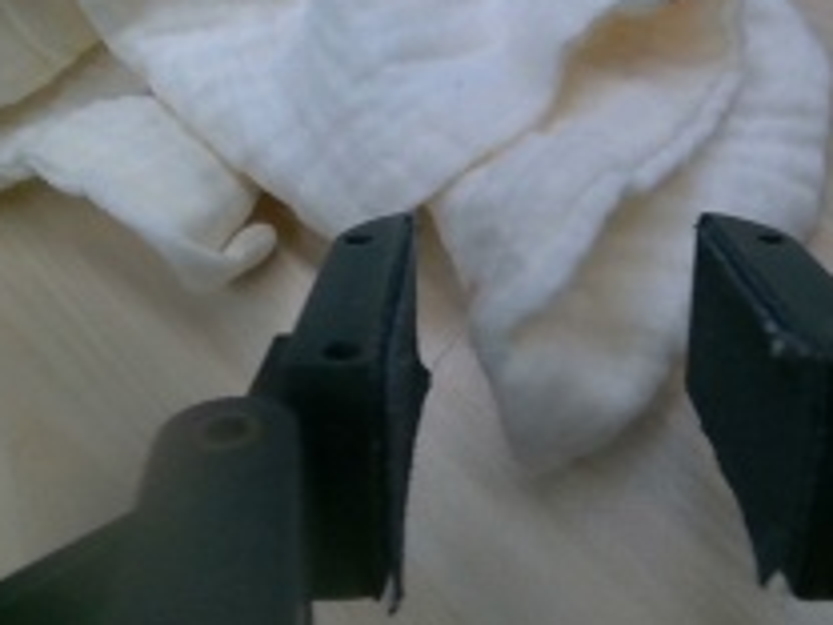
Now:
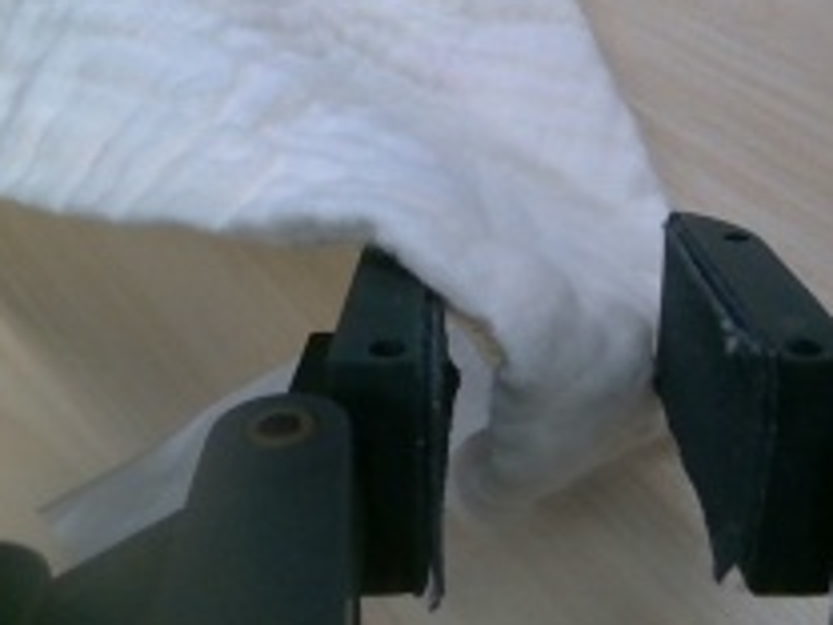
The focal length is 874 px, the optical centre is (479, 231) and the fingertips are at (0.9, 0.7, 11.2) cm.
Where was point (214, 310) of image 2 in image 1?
[271, 319]
